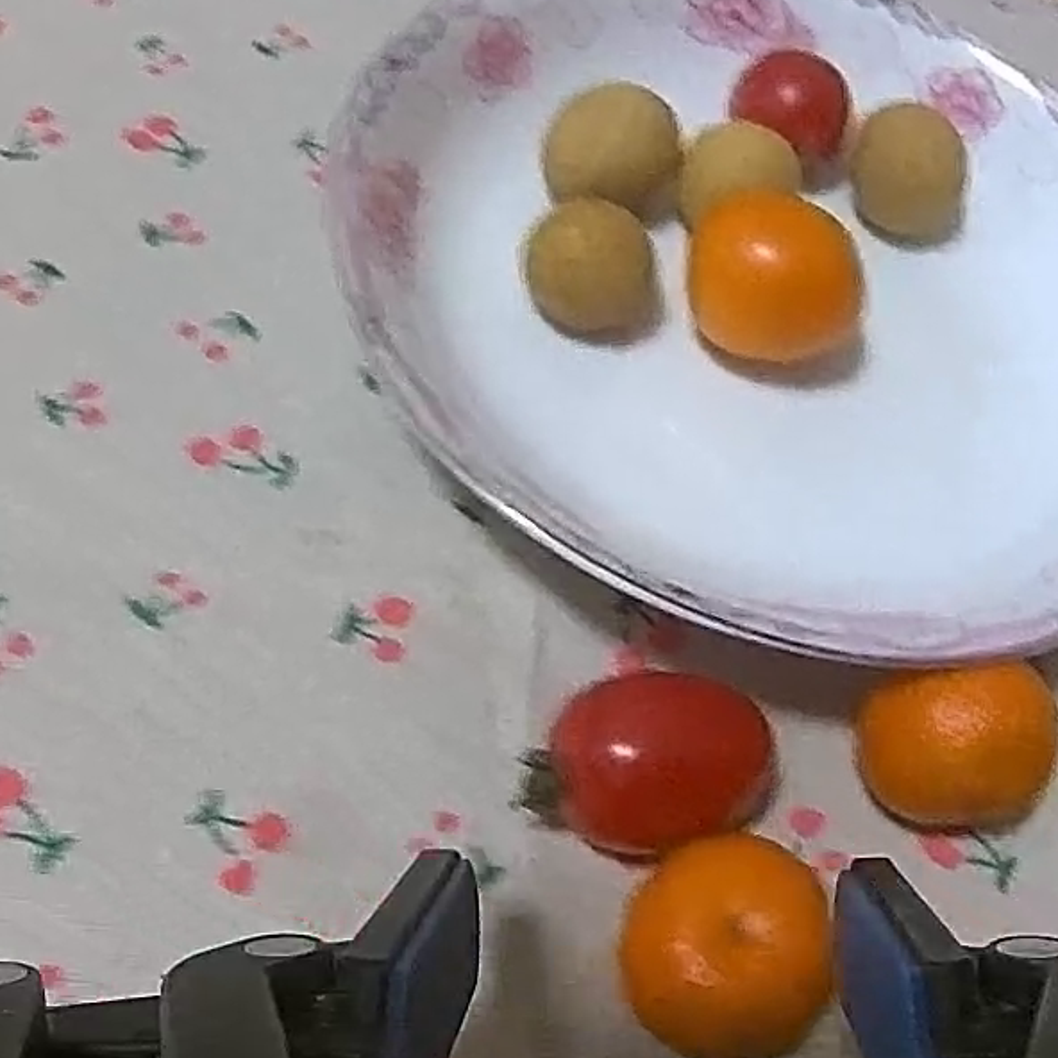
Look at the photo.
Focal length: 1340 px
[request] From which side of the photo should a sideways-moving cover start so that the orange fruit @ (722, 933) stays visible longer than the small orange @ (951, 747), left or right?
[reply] right
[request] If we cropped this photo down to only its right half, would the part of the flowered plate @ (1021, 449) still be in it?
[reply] yes
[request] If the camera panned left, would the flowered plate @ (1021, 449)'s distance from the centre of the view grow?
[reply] yes
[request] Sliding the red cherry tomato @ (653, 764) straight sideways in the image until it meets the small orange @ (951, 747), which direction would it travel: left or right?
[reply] right
